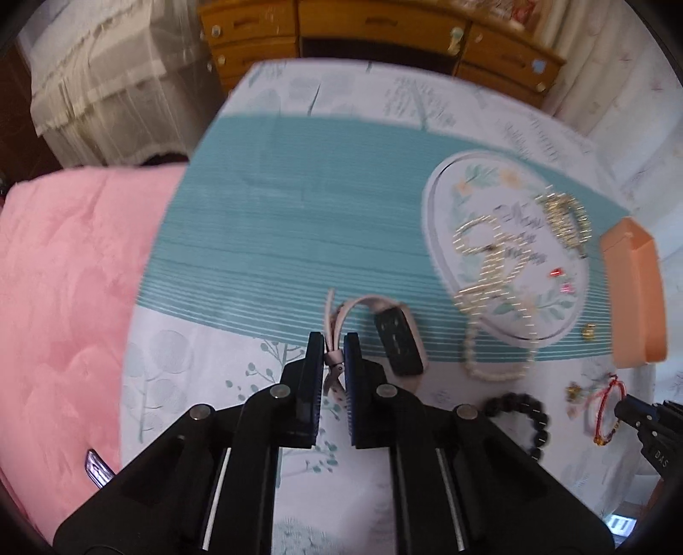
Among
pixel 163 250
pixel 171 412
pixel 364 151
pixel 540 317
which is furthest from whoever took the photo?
pixel 364 151

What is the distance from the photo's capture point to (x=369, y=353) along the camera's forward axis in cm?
15.9

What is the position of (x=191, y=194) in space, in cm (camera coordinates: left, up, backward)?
(13.1, 6.7, -20.7)

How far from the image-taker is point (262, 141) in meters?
0.228

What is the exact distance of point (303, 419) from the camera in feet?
0.219

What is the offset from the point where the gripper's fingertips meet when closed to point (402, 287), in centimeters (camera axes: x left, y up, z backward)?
(-4.6, 2.2, -4.4)

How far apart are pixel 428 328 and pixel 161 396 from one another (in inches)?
7.81

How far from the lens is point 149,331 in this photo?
163mm

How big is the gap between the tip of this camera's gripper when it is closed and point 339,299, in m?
0.044

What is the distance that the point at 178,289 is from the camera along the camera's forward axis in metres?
0.175

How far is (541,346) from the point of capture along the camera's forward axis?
0.506 feet

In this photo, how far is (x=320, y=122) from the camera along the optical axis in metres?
0.237

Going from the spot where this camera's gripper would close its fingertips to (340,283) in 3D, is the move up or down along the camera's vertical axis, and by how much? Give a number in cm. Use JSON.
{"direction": "up", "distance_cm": 2.5}

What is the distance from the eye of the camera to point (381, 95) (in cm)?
25.8

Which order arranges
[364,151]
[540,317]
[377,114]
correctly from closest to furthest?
[540,317] < [364,151] < [377,114]

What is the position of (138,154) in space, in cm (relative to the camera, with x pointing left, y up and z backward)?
(100.5, 58.4, -96.2)

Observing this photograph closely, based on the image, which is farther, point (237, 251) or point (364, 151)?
point (364, 151)

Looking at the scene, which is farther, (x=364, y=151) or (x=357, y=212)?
(x=364, y=151)

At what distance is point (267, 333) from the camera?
0.164 metres

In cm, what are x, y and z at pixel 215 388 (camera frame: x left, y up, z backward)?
(8.0, -8.0, -15.0)

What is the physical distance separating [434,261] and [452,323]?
0.047 metres

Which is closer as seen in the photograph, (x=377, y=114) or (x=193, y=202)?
(x=193, y=202)

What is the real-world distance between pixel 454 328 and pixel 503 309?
46 millimetres

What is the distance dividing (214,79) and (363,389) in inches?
43.87

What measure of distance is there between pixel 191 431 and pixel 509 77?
999 mm

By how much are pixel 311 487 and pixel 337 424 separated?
0.051 m

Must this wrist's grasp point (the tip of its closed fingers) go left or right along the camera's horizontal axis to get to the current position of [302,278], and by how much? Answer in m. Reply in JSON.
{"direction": "left", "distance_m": 0.022}
